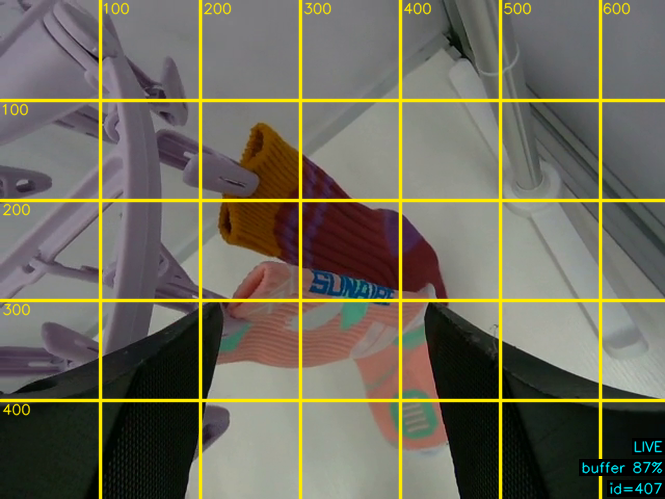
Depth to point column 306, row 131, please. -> about 60.4 cm
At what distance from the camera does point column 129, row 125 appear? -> about 14.0 cm
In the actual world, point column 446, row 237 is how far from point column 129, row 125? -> about 40.2 cm
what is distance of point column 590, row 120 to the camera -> about 41.4 cm
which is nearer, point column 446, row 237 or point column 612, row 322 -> point column 612, row 322
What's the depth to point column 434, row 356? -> about 13.5 cm
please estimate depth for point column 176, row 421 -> about 10.3 cm
